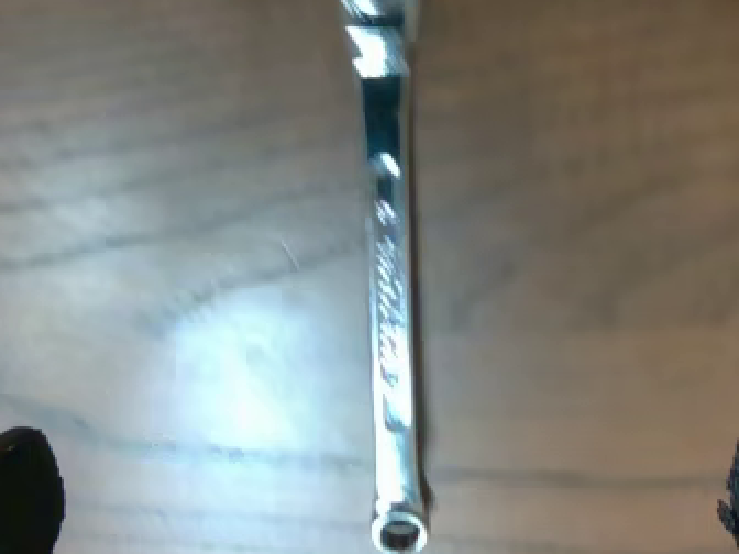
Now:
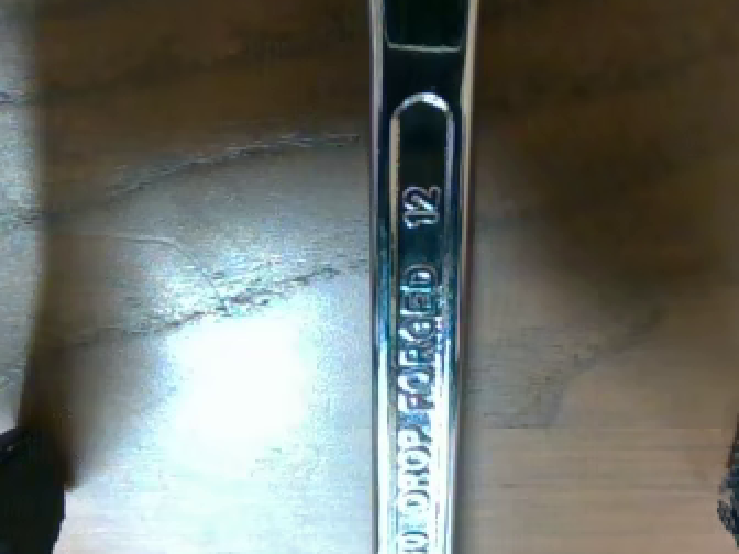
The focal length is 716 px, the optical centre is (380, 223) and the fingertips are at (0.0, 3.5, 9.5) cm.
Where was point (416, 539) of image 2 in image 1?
[394, 422]
